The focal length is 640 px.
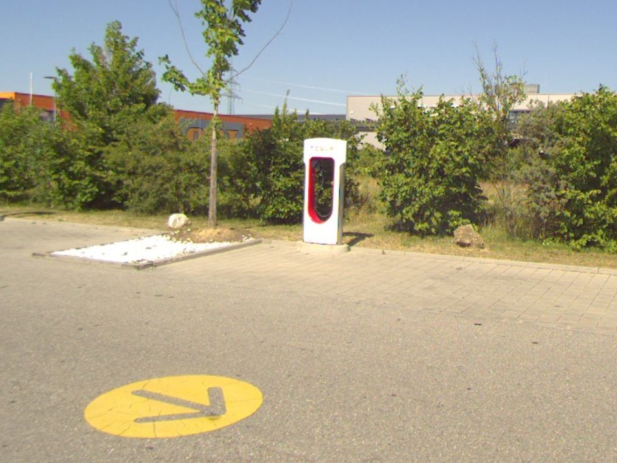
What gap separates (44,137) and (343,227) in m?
9.05

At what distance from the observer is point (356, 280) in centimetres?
809

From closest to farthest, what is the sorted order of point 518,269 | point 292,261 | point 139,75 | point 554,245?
point 518,269 < point 292,261 < point 554,245 < point 139,75

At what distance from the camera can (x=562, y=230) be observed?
35.6ft

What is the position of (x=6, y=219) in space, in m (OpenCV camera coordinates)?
(-6.38, -0.28, 14.75)

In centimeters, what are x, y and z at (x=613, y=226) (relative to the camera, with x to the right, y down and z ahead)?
(538, -5, 1069)

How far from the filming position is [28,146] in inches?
727

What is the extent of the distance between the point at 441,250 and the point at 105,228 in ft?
22.4

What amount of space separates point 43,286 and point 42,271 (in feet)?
4.08

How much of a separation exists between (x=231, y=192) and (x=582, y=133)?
25.9 feet

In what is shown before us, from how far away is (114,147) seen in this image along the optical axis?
56.4ft

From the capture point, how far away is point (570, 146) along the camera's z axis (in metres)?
10.1

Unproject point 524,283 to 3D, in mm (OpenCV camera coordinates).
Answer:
(2701, 634, 7763)

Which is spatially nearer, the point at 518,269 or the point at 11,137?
the point at 518,269

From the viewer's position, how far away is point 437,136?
1245 cm

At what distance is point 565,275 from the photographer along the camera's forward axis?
818 cm

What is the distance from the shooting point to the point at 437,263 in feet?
30.2

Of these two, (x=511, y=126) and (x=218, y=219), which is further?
(x=218, y=219)

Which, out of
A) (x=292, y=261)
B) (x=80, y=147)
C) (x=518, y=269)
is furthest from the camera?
(x=80, y=147)

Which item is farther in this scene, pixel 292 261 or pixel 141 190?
pixel 141 190

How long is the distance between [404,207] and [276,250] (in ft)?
10.2

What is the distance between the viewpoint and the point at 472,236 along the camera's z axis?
10.5 metres

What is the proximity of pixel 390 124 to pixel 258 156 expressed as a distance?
2.93 metres
